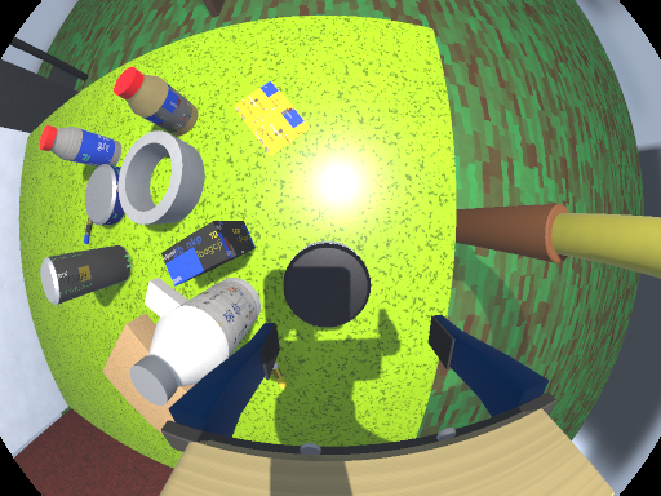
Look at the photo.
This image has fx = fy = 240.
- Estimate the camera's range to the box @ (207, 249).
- The camera is 17.4 centimetres from the box @ (207, 249).
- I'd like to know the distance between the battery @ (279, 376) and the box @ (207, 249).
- approx 18.2 centimetres
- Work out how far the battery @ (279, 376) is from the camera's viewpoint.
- I'd estimate 25.8 centimetres.
